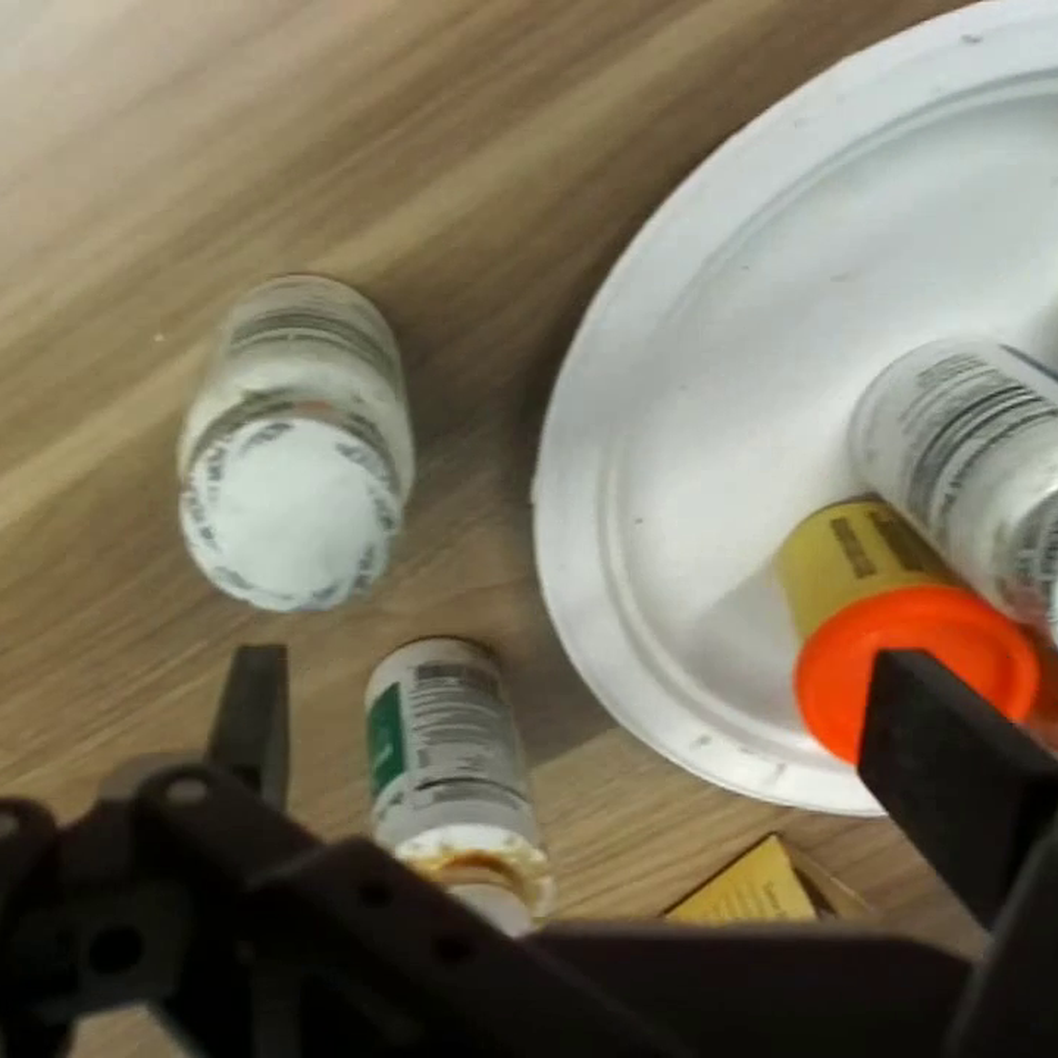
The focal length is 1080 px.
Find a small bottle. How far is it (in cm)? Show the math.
Pixel: (453, 813)
Edges: (372, 811), (526, 774)
Size in pixels = sqrt((526 - 372)^2 + (811 - 774)^2) = 158 px
Real size ≈ 3.8 cm
Distance from the camera = focal length * real size / size in pixels = 1080 * 3.8 / 158 = 26.0 cm
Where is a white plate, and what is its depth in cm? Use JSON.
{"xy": [883, 225], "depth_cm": 25.1}
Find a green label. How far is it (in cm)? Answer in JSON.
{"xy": [388, 710], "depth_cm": 28.5}
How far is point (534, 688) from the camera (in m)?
0.314
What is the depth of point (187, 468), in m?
0.195
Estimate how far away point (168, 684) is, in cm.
31.0
